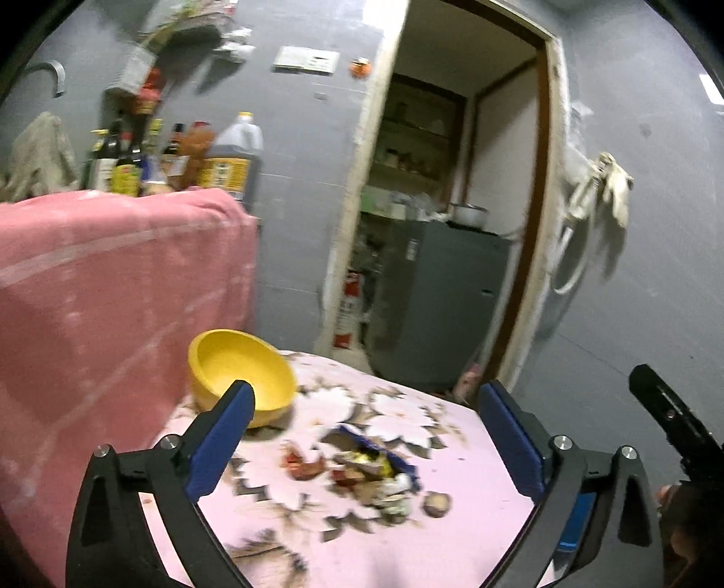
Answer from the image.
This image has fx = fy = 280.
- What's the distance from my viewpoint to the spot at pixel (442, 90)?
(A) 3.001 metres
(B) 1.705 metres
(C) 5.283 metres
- B
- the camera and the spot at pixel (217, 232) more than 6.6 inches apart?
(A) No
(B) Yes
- B
